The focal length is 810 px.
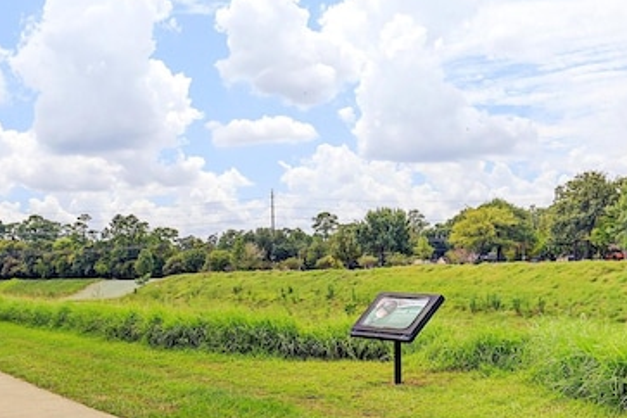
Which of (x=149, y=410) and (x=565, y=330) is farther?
(x=565, y=330)

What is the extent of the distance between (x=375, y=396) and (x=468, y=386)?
1.27 m

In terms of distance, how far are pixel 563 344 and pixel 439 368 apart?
1.91m

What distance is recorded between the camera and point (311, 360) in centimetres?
1256

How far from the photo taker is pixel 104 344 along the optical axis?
50.8 ft

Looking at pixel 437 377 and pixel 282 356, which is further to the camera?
pixel 282 356

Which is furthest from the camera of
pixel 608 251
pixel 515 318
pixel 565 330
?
pixel 608 251

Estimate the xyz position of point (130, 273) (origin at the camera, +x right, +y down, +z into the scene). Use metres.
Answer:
(-16.67, 5.90, 72.07)

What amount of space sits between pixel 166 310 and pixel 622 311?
1749 cm

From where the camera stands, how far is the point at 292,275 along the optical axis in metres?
49.2

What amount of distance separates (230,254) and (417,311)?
2296 inches

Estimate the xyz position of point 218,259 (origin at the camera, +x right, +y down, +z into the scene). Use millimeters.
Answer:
(-7956, 4275, 66807)

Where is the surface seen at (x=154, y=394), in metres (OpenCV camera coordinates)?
(-1.92, 2.24, 9.50)

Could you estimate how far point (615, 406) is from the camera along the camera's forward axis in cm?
837

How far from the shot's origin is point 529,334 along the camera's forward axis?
11.2 metres

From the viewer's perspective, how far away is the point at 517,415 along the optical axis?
809 centimetres

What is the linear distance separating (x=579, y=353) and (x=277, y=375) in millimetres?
3970

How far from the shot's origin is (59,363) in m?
12.9

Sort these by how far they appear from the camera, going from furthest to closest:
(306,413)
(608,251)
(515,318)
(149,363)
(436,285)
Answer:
(608,251)
(436,285)
(515,318)
(149,363)
(306,413)

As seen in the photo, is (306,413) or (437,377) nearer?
(306,413)

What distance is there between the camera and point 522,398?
353 inches

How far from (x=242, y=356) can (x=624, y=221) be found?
59939mm

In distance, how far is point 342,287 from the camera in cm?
4287
